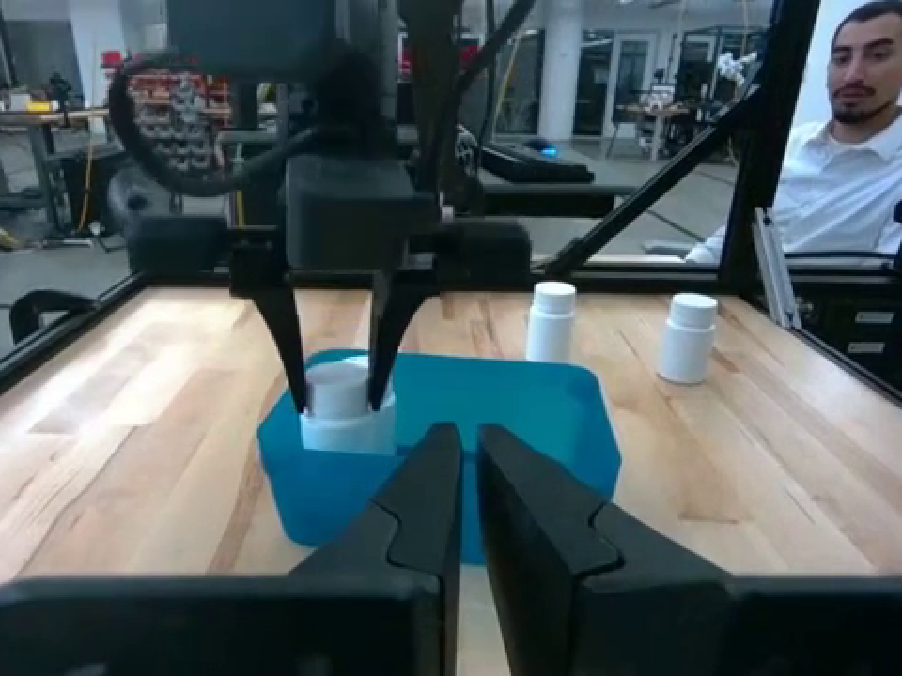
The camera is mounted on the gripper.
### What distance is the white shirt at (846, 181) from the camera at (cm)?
Approximately 111.2 centimeters.

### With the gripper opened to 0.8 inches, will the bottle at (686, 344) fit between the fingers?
no

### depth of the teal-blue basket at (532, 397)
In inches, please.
Its depth is about 16.4 inches.

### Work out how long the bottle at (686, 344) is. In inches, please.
Best guess, 3.1 inches.

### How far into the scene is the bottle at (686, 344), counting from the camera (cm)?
It's roughly 52.2 centimeters from the lens.

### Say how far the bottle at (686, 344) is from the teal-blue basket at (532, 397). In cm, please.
Somewhere around 19.0 centimeters.

